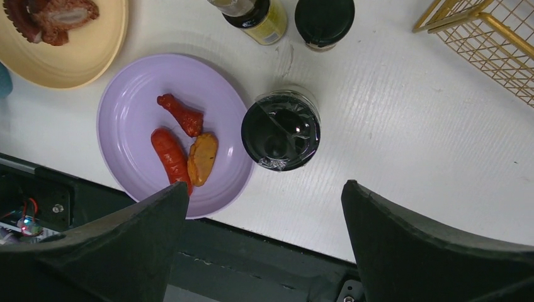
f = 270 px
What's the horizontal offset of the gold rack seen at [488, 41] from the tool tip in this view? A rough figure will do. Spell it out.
right: twenty-two centimetres
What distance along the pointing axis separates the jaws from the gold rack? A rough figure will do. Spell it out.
seventeen centimetres
